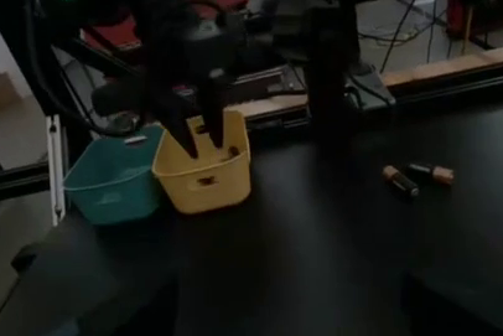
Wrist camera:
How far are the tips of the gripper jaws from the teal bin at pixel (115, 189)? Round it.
About 0.36 m

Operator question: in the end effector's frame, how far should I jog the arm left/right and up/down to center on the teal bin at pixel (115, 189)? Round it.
Left 0.16 m; down 0.07 m

